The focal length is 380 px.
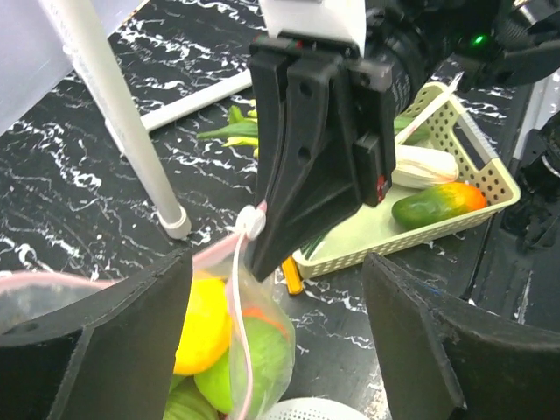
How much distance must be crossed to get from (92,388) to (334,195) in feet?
0.550

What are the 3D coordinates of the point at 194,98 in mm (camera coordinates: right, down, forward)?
(-136, -177, 603)

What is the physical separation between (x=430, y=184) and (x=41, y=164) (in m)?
0.576

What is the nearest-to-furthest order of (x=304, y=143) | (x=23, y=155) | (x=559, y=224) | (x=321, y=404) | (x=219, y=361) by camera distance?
(x=304, y=143), (x=219, y=361), (x=321, y=404), (x=559, y=224), (x=23, y=155)

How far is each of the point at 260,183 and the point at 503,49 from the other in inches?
6.61

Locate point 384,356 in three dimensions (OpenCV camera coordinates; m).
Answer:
(0.033, 0.046, 0.119)

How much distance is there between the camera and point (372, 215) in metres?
0.532

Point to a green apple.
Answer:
(262, 351)

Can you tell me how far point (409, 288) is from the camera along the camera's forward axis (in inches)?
4.01

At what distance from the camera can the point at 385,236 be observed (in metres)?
0.518

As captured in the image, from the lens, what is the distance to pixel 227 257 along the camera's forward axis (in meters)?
0.206

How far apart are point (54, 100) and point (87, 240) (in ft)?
0.915

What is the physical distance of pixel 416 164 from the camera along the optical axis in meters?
0.507

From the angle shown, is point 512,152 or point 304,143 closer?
point 304,143

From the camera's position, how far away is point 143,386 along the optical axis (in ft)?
0.325

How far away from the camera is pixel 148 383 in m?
0.103

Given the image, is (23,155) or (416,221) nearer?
(416,221)

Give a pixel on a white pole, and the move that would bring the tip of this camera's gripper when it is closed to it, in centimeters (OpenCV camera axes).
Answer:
(122, 115), offset (-12.3, -9.4, 15.1)

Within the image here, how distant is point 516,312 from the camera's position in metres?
0.475
